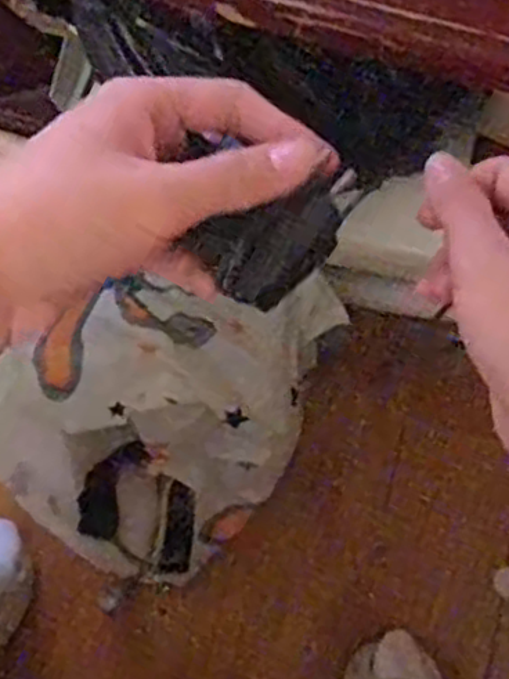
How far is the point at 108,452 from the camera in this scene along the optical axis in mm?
889

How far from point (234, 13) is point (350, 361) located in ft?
1.516

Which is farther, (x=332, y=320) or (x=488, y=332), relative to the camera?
(x=332, y=320)

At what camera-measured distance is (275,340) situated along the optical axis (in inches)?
32.50

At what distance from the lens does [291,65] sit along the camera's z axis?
0.529 metres

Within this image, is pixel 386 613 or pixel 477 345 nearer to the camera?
pixel 477 345

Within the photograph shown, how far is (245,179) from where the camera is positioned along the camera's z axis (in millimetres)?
318

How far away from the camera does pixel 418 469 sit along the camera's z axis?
0.879 metres

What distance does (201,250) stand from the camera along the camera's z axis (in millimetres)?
324

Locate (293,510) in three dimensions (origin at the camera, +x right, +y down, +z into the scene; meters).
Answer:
(0.039, 0.169, 0.908)

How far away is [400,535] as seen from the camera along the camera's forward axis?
0.877m

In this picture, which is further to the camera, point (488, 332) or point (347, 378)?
point (347, 378)

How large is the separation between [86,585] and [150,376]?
10.73 inches

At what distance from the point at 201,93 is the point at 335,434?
2.006 feet

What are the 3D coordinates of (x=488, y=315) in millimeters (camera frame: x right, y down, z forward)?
(90, -9, 348)

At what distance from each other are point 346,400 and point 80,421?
0.922ft

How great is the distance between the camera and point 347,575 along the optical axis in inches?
34.83

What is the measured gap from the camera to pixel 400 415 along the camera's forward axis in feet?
2.923

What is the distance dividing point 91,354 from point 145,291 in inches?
2.82

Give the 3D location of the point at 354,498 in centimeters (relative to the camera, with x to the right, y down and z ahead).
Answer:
(9.8, 15.4, 89.5)

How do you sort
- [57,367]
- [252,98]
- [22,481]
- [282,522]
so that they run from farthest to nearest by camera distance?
1. [282,522]
2. [22,481]
3. [57,367]
4. [252,98]

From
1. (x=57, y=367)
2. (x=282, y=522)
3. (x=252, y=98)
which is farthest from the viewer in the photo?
(x=282, y=522)

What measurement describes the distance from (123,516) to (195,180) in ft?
2.051
